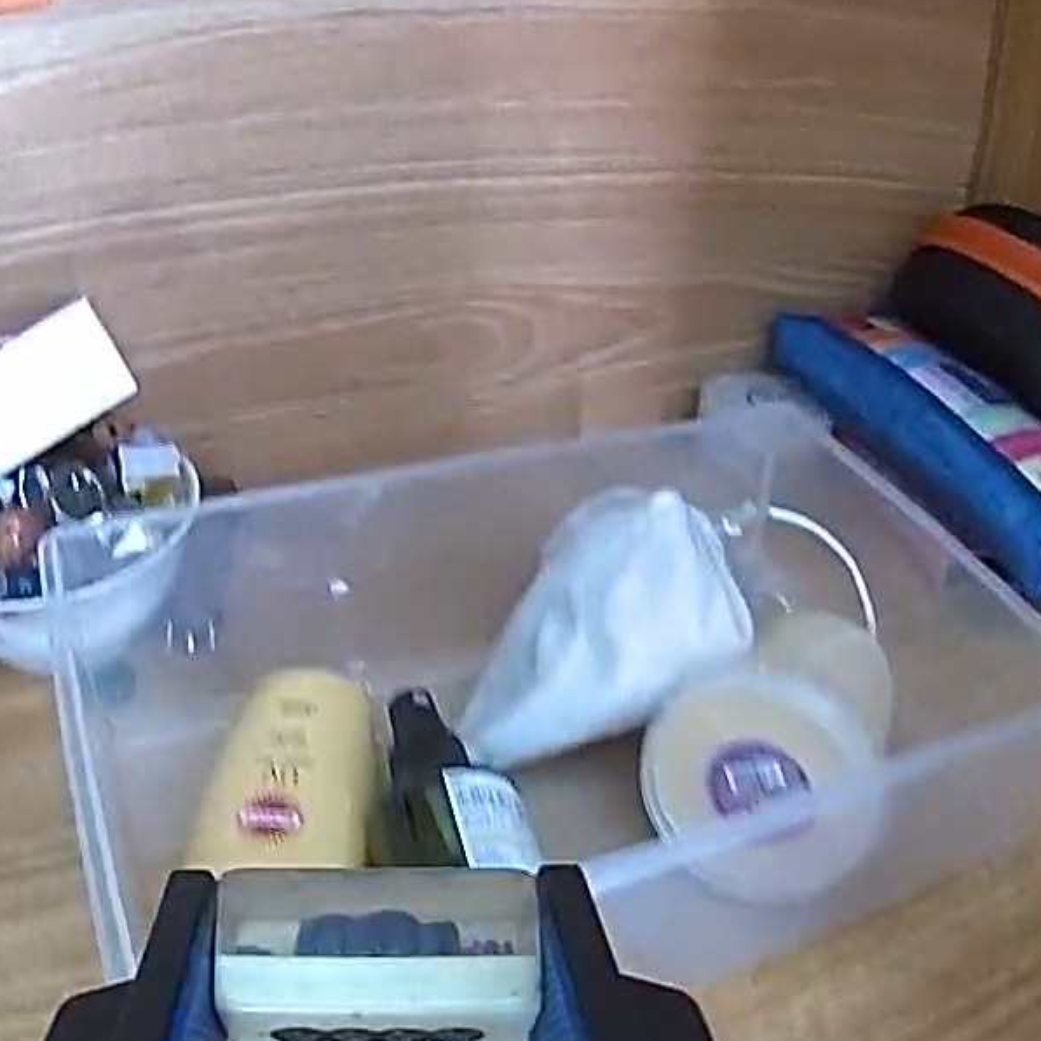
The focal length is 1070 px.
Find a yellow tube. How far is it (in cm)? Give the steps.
Pixel: (290, 766)
Endpoints: (210, 765), (375, 782)
Size in the image = sqrt((375 - 210)^2 + (782 - 765)^2) = 166 px
True size: about 4.6 cm
Distance from the camera = focal length * true size / size in the image = 1070 * 4.6 / 166 = 29.7 cm
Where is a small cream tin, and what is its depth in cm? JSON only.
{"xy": [374, 965], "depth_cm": 10.4}
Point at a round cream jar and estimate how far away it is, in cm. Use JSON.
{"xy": [757, 766], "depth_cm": 26.2}
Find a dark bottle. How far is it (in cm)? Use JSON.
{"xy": [445, 787], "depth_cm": 26.0}
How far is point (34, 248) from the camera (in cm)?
34.6
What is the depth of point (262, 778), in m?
0.283
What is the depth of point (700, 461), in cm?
35.3
